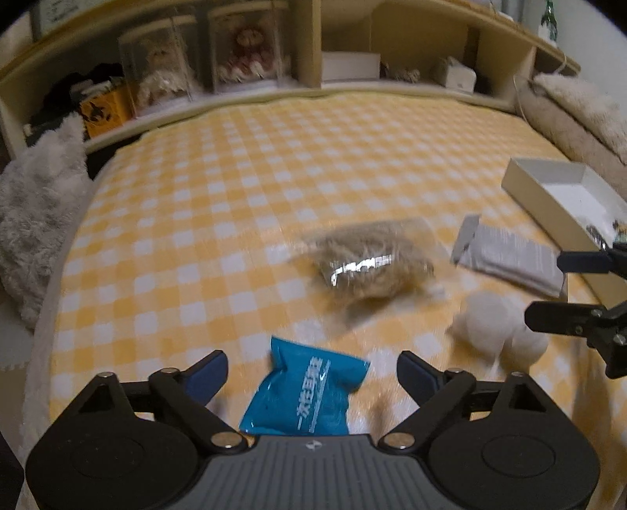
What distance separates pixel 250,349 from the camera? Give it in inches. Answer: 7.6 in
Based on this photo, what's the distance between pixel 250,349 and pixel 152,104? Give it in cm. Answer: 59.4 cm
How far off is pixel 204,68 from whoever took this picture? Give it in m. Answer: 0.480 m
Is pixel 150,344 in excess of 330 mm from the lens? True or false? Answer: False
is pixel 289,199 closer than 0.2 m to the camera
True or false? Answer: False
